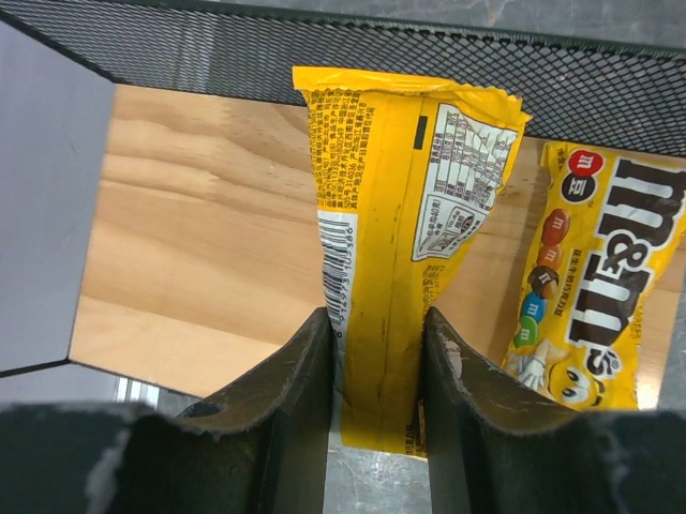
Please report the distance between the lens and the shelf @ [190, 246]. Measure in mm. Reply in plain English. That's 242 millimeters.
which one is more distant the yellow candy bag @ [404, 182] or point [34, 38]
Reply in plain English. It's point [34, 38].
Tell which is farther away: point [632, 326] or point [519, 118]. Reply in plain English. point [632, 326]
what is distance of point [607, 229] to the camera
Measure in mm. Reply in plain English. Point [607, 229] sits about 159 millimeters away.
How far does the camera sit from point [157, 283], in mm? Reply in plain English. Its depth is about 247 millimeters.
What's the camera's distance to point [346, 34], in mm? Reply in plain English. About 140 millimeters.
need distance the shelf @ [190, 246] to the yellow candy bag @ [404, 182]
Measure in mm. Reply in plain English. The distance is about 160 millimeters.
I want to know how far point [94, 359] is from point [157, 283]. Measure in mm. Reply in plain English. About 55 millimeters apart.
